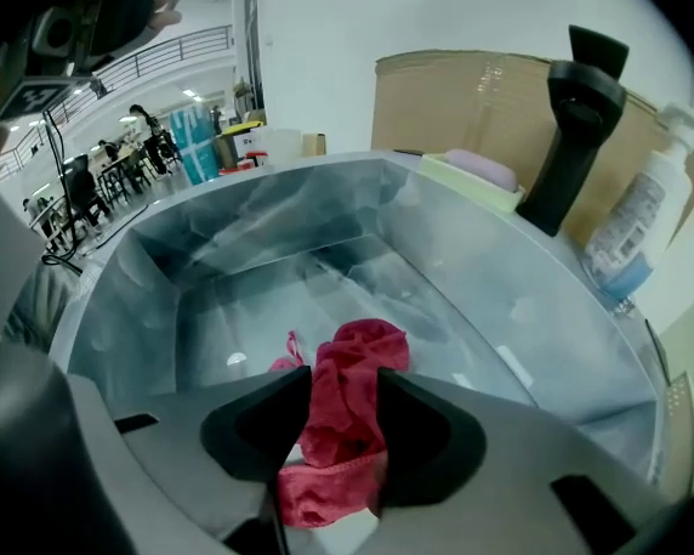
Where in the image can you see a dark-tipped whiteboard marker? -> Not in the image
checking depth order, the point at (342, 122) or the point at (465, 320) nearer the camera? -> The point at (465, 320)
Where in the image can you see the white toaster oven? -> Not in the image
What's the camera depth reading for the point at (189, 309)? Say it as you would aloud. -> Twenty centimetres
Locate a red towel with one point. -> (367, 347)
